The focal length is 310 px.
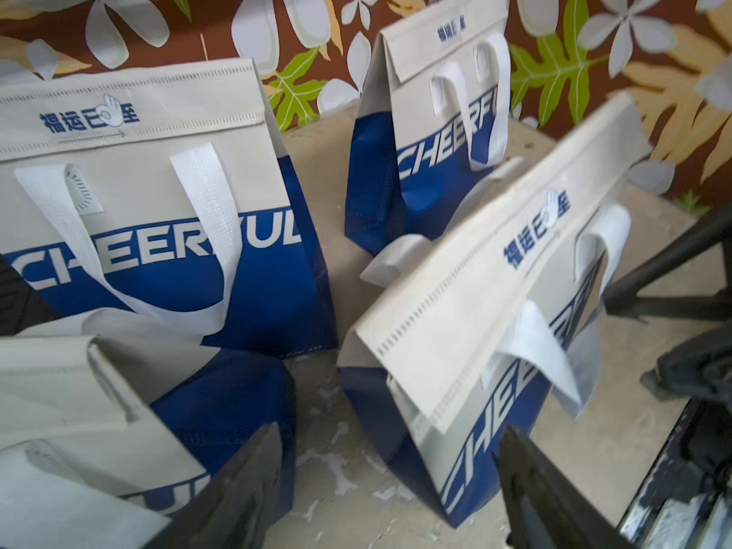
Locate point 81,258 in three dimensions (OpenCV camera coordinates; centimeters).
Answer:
(-18.6, -1.0, 21.9)

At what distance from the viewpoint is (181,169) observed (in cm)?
19.6

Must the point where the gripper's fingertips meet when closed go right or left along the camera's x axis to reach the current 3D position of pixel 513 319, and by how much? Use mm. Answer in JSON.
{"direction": "right", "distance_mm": 51}

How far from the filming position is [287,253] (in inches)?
9.94

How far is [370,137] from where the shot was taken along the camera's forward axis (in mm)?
317

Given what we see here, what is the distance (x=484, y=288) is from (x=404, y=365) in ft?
0.15

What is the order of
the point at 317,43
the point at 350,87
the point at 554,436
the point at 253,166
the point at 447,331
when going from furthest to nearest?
1. the point at 350,87
2. the point at 317,43
3. the point at 554,436
4. the point at 253,166
5. the point at 447,331

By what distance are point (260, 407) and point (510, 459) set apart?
0.680ft

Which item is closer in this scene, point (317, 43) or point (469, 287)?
point (469, 287)

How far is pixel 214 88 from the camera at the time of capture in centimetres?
18.6

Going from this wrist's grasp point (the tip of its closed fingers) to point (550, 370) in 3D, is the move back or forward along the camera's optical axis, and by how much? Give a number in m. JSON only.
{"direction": "forward", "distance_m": 0.041}

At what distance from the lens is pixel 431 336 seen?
0.10 meters

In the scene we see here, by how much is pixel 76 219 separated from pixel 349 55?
61.6cm

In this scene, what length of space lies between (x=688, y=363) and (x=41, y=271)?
1.237 feet

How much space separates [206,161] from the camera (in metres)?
0.20

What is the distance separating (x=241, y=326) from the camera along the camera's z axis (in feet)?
0.97

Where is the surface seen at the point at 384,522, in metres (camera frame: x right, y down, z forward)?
(0.018, 0.208, 0.278)

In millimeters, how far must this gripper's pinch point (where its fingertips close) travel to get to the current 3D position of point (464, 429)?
58

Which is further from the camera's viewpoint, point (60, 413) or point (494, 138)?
point (494, 138)

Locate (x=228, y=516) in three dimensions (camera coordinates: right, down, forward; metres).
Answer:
(-0.030, 0.050, 0.071)

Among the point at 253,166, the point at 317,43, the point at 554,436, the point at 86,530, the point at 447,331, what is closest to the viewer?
the point at 447,331

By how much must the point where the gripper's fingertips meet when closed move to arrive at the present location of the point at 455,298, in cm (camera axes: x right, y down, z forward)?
(2.3, -4.1, 0.9)

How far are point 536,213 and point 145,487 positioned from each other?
0.20 metres

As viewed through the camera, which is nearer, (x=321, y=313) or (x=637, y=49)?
(x=321, y=313)

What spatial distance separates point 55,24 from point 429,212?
0.51 metres

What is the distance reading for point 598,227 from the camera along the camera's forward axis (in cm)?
15.3

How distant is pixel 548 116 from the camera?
61.7cm
